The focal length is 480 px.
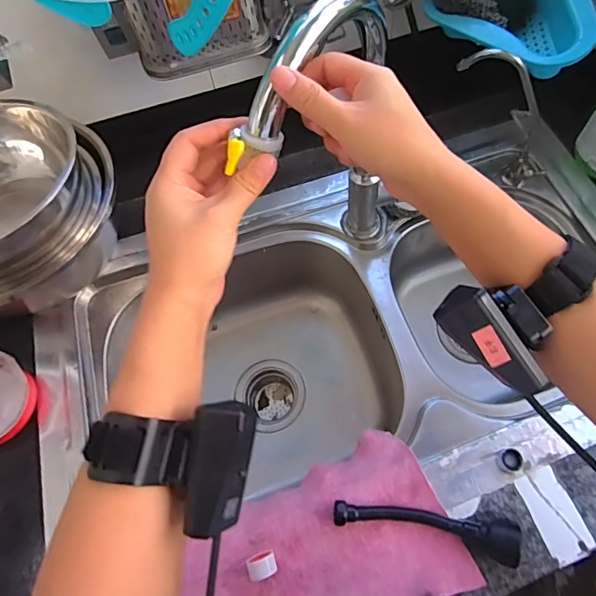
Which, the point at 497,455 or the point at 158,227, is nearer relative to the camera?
the point at 158,227

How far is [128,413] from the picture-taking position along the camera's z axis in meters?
0.296

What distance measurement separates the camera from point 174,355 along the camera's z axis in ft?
1.021

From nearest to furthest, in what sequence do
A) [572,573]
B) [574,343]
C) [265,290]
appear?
1. [574,343]
2. [265,290]
3. [572,573]

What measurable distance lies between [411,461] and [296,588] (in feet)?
0.557

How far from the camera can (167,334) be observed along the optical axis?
30.4 cm

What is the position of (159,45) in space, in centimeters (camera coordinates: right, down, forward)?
(-15.9, -29.6, 53.3)

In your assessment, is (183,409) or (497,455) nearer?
(183,409)

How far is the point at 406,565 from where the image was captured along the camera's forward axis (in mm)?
522

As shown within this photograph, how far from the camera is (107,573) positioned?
28.3 cm

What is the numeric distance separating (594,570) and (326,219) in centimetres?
101.1

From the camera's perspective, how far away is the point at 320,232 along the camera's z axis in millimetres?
702

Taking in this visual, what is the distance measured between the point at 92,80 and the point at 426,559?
2.272 ft

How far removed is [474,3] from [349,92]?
40.4 centimetres

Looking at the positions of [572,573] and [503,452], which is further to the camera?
[572,573]

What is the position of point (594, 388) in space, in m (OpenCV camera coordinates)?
(0.176, 0.051, 0.281)

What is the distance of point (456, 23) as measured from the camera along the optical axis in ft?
1.949

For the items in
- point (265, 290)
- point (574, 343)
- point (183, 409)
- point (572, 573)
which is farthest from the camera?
point (572, 573)

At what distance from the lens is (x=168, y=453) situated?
300mm

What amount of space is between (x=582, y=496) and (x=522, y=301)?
38.9cm

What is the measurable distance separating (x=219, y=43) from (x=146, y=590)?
1.758 feet

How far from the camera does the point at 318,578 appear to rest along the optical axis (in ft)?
1.722

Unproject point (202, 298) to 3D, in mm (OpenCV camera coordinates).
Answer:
(-60, -3, 318)
